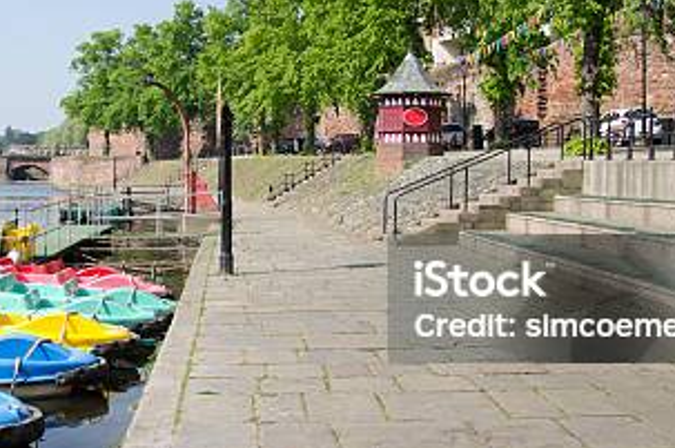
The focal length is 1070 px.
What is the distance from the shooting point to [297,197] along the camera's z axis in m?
41.9

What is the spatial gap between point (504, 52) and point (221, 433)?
2484 centimetres

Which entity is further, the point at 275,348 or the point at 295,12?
the point at 295,12

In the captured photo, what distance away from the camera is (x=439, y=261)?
17.6m

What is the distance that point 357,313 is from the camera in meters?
13.4

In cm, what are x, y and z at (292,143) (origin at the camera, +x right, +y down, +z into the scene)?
(-295, -530, 7076)

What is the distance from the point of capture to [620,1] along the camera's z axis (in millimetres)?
26993

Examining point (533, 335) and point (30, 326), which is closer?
point (533, 335)

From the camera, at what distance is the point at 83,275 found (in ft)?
70.4

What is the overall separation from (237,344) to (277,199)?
114 feet

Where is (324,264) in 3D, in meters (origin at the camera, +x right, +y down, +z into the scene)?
(-0.26, 0.74, 20.02)

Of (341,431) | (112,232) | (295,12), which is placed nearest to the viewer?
(341,431)

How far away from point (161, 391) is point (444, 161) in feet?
71.2

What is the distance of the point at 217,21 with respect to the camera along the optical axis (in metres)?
64.0

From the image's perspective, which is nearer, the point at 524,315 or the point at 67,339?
the point at 524,315

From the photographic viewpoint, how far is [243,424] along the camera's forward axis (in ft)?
24.8

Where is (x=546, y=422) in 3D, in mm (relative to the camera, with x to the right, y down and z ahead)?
(1428, 1351, 7595)

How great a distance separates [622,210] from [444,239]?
518 centimetres

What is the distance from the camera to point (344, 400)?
8396 mm

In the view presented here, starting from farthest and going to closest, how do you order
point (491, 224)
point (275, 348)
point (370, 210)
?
1. point (370, 210)
2. point (491, 224)
3. point (275, 348)

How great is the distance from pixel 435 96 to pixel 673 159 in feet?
51.3

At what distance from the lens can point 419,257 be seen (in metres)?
19.5

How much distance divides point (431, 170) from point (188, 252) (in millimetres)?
8982
